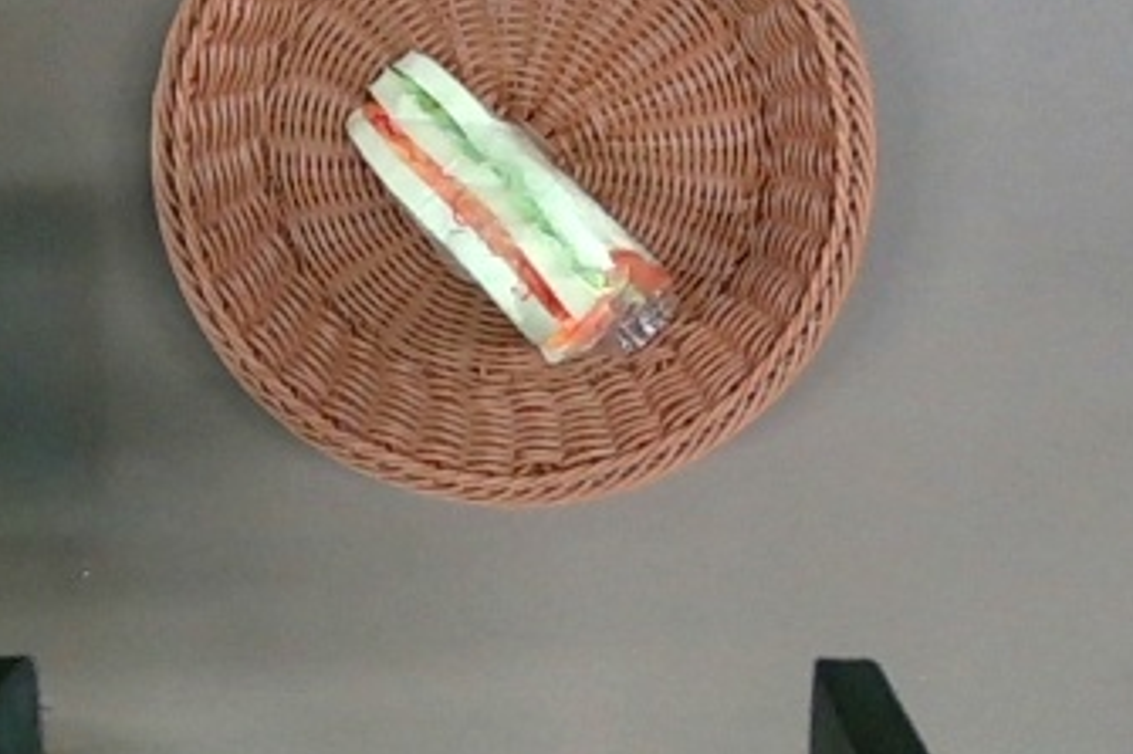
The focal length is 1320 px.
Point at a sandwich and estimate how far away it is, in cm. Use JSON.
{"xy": [509, 211], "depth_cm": 49.7}
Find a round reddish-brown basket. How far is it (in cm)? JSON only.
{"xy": [725, 8], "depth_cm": 55.0}
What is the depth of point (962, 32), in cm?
56.8
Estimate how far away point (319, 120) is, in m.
0.571
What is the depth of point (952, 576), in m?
0.637
